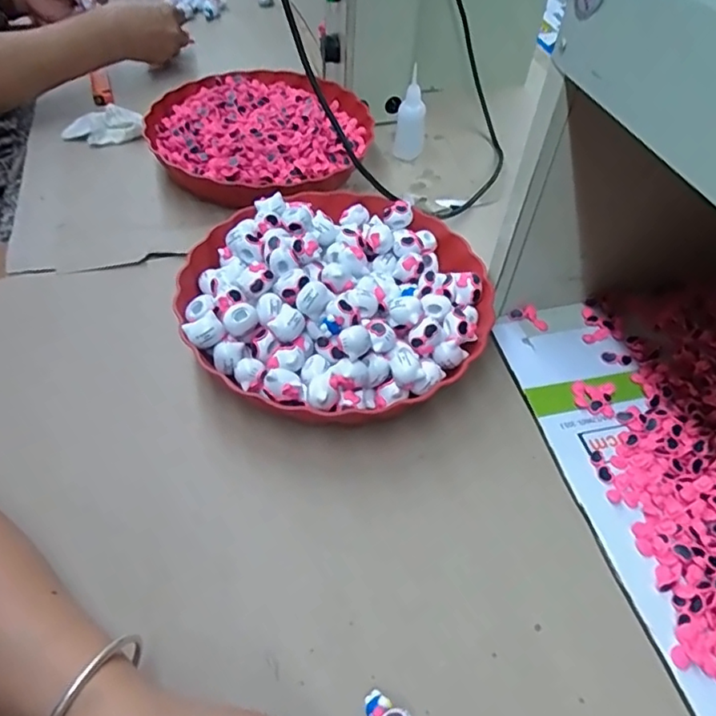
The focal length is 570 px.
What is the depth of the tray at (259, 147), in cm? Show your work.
Edges: (156, 158), (372, 116)
Actual size ≈ 24.4 cm
Apparent size = √((372 − 156)² + (158 − 116)²) = 220 px
Depth = focal length × actual size / apparent size = 570 × 24.4 / 220 = 63.2 cm
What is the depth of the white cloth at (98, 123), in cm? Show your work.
Edges: (61, 132), (143, 123)
Actual size ≈ 9.8 cm
Apparent size = √((143 − 61)² + (132 − 123)²) = 82 px
Depth = focal length × actual size / apparent size = 570 × 9.8 / 82 = 68.1 cm
